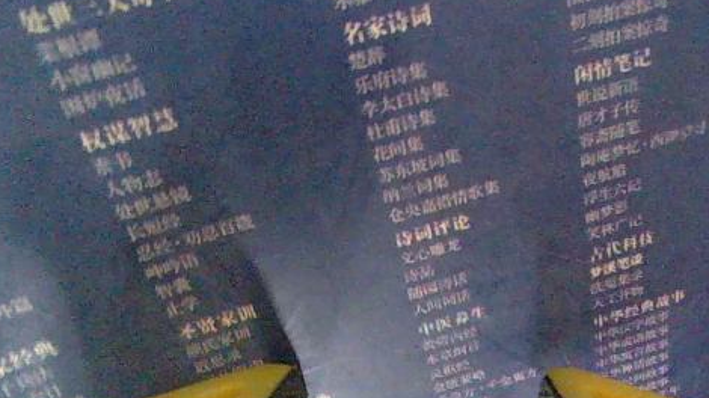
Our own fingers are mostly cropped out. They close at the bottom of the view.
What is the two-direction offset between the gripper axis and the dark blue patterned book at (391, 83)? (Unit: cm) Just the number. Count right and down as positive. [-0.5, -4.8]
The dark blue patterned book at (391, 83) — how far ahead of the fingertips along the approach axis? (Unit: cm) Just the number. 0.7
